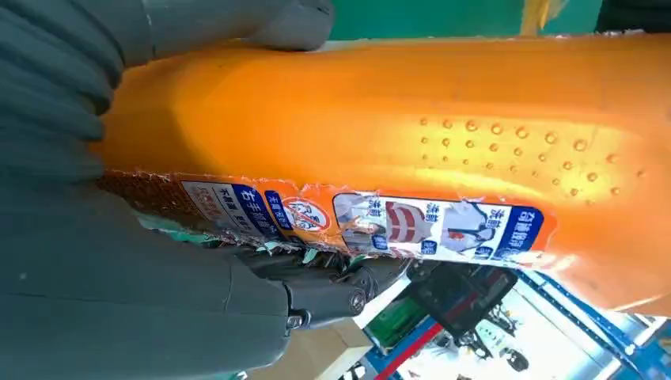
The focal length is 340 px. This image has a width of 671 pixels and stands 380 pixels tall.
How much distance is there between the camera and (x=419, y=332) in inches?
83.12

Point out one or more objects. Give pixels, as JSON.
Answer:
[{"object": "bottle", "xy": [380, 142]}]
